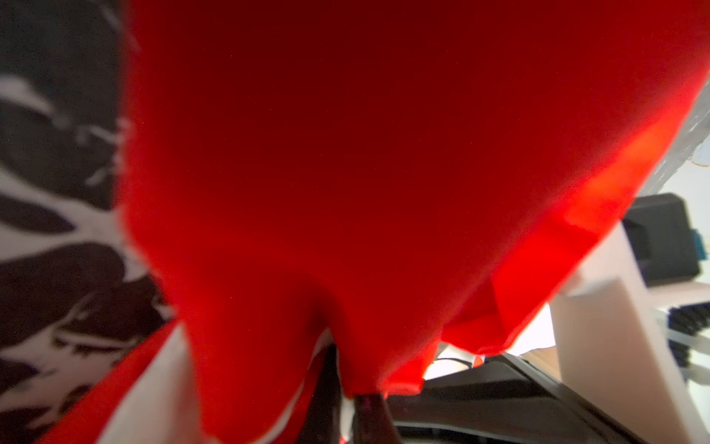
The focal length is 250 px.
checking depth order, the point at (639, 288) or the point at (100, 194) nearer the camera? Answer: The point at (100, 194)
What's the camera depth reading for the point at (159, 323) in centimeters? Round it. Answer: ~7 cm
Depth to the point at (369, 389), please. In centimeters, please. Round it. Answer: ~7 cm
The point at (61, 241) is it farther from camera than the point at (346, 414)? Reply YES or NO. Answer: NO
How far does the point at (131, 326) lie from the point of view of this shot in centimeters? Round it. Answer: ~6 cm
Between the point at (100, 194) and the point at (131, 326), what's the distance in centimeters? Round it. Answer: ~3 cm
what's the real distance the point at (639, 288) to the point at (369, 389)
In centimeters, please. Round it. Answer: ~9 cm
